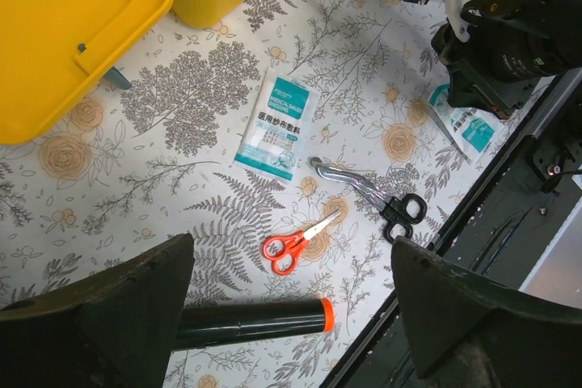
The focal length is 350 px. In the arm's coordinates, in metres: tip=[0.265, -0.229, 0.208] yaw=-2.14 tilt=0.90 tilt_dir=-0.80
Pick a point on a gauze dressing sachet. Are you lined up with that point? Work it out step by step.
Gauze dressing sachet: pixel (267, 155)
Going straight down, the gripper lands at: (233, 216)
Error right in the image ≈ 0.033 m
Error up in the image ≈ 0.060 m
Image right, in the arm's axes = (cos(yaw), sin(yaw)) = (cos(-2.14), sin(-2.14)) = (-0.539, -0.842)
Image up, in the arm's axes = (-sin(yaw), cos(yaw)) = (0.842, -0.539)
Move = error right × image right + error up × image up = 0.033 × (-0.539, -0.842) + 0.060 × (0.842, -0.539) = (0.033, -0.060) m
New position = tip + move = (0.265, -0.229) + (0.033, -0.060) = (0.298, -0.289) m
Distance to move = √(0.033² + (-0.060)²) = 0.068 m
Lined up (within 0.02 m)? 0.068 ≥ 0.02, so no
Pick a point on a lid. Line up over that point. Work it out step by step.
Lid: pixel (22, 73)
Going straight down, the gripper lands at: (233, 216)
Error right in the image ≈ -0.147 m
Error up in the image ≈ 0.100 m
Image right, in the arm's axes = (cos(yaw), sin(yaw)) = (cos(-2.14), sin(-2.14)) = (-0.539, -0.842)
Image up, in the arm's axes = (-sin(yaw), cos(yaw)) = (0.842, -0.539)
Move = error right × image right + error up × image up = -0.147 × (-0.539, -0.842) + 0.100 × (0.842, -0.539) = (0.163, 0.070) m
New position = tip + move = (0.265, -0.229) + (0.163, 0.070) = (0.428, -0.159) m
Distance to move = √(0.163² + 0.070²) = 0.177 m
Lined up to begin with (within 0.02 m)? 0.177 ≥ 0.02, so no
